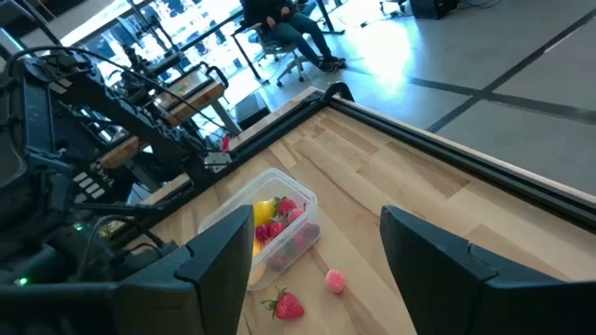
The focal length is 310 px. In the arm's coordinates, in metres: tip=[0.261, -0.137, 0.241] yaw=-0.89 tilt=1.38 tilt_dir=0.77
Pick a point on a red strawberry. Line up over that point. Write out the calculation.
Red strawberry: at (262, 233)
Spot straight below the gripper: below the image
Offset right in the image ≈ -0.178 m
Offset up in the image ≈ 0.268 m
Image right, in the arm's axes = (cos(yaw), sin(yaw)) = (cos(-0.89), sin(-0.89)) = (0.629, -0.777)
Image up, in the arm's axes = (-sin(yaw), cos(yaw)) = (0.777, 0.629)
Move = offset right · image right + offset up · image up = -0.178 · (0.629, -0.777) + 0.268 · (0.777, 0.629) = (0.096, 0.307) m
Goal = tip + move = (0.261, -0.137) + (0.096, 0.307) = (0.357, 0.170) m
Length of the move = √(0.096² + 0.307²) = 0.322 m
Lined up before the move (within 0.02 m)? 0.322 ≥ 0.02, so no
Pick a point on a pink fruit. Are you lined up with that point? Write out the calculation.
Pink fruit: at (333, 278)
Spot straight below the gripper: below the image
Offset right in the image ≈ -0.074 m
Offset up in the image ≈ 0.155 m
Image right, in the arm's axes = (cos(yaw), sin(yaw)) = (cos(-0.89), sin(-0.89)) = (0.629, -0.777)
Image up, in the arm's axes = (-sin(yaw), cos(yaw)) = (0.777, 0.629)
Move = offset right · image right + offset up · image up = -0.074 · (0.629, -0.777) + 0.155 · (0.777, 0.629) = (0.074, 0.155) m
Goal = tip + move = (0.261, -0.137) + (0.074, 0.155) = (0.335, 0.018) m
Length of the move = √(0.074² + 0.155²) = 0.172 m
Lined up (within 0.02 m)? 0.172 ≥ 0.02, so no
